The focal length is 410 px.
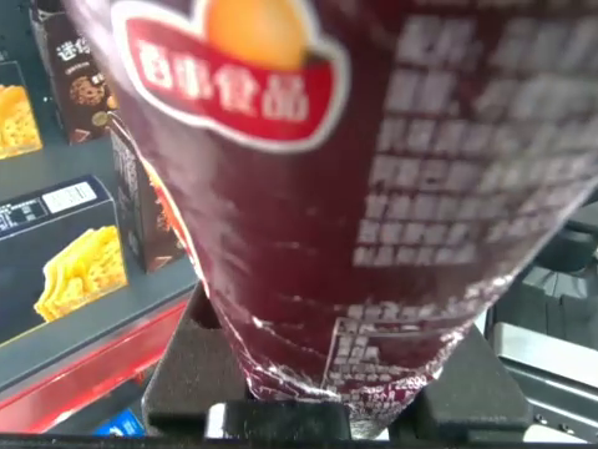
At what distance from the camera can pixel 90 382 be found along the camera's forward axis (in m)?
0.299

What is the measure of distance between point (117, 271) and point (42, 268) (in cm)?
5.9

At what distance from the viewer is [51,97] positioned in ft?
1.327

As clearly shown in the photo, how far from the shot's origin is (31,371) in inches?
10.82

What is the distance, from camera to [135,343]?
314 millimetres

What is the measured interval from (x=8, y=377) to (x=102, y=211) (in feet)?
0.442

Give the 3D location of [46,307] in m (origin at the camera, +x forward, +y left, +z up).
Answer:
(0.280, 0.179, -0.059)

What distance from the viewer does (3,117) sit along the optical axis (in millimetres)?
370

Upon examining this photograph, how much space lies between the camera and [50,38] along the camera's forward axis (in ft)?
1.154

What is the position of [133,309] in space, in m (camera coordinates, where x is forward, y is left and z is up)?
(0.321, 0.132, -0.068)

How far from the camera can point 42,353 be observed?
28.2 centimetres

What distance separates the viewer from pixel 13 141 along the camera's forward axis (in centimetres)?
38.5

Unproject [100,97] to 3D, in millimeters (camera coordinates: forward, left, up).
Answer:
(408, 203, 129)

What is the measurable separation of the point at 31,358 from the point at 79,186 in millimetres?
129

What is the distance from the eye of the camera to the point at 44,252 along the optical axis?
0.811 ft
